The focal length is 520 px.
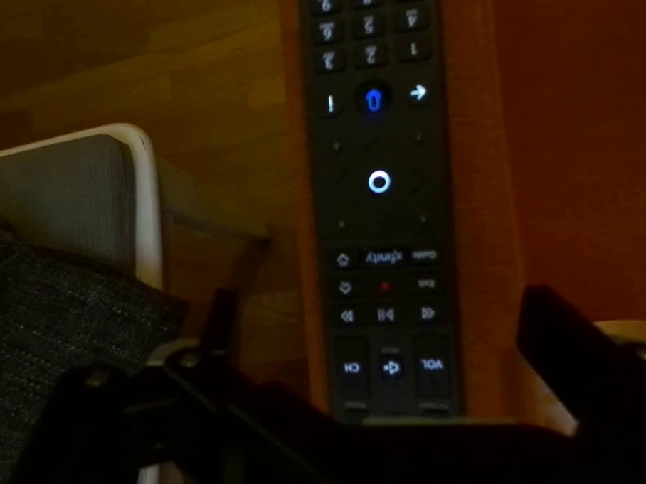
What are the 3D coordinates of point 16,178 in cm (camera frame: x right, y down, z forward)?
(-27.7, -5.8, 45.3)

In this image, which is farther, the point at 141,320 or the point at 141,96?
the point at 141,96

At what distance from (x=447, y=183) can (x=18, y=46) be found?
1.291 metres

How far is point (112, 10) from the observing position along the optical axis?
1096 millimetres

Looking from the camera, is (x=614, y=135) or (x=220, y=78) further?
(x=220, y=78)

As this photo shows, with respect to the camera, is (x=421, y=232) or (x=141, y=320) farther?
(x=141, y=320)

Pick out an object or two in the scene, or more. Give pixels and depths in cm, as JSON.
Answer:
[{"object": "black remote", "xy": [380, 216], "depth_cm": 17.2}]

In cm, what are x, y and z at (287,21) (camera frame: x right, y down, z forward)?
(-1.4, -8.8, 20.8)

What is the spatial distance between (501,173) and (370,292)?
2.53 inches

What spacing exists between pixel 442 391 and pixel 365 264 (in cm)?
4.8

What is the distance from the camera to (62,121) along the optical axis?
1087mm

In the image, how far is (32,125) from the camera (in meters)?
1.104

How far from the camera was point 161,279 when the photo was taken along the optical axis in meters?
0.455

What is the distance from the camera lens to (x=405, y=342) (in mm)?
172

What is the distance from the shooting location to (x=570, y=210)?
1.218 feet

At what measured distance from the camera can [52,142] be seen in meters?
0.459

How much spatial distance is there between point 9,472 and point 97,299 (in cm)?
12.7

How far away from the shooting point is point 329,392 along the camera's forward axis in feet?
0.580
